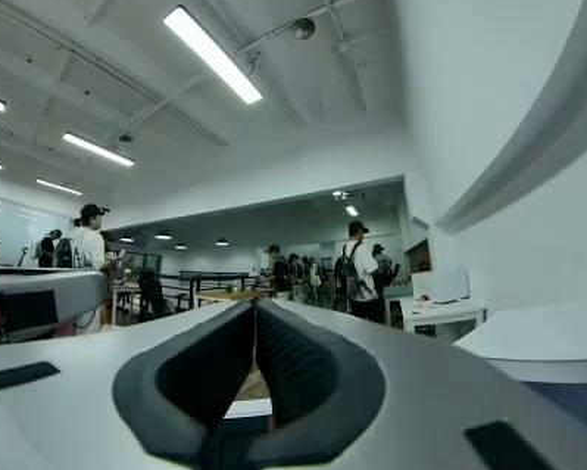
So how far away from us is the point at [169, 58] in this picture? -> 1.723 metres
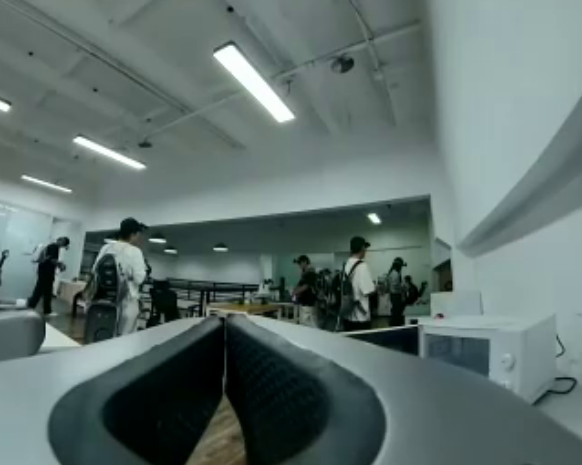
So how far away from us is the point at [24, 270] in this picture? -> 4.366 metres
